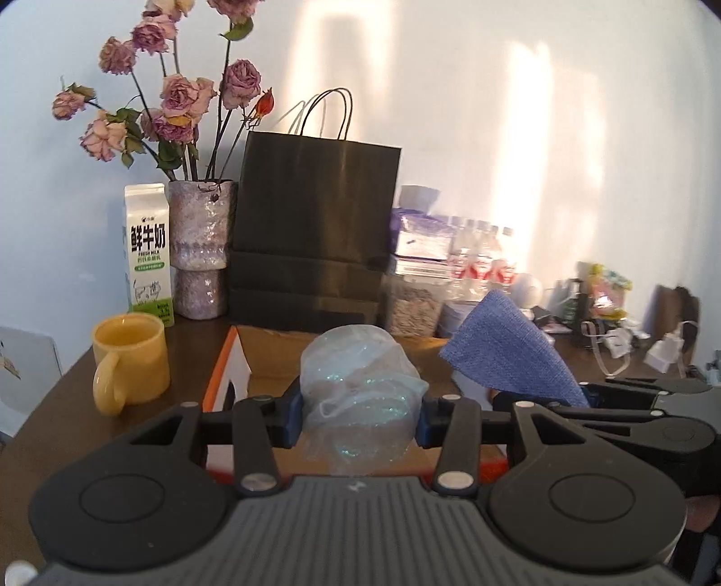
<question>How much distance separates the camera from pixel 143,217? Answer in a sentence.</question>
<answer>Pixel 143,217 is at a depth of 0.420 meters.</answer>
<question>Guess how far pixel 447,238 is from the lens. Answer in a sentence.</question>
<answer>Pixel 447,238 is at a depth of 0.547 meters.</answer>
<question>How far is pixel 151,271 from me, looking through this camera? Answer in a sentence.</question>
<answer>The distance between the lens and pixel 151,271 is 0.457 meters.</answer>
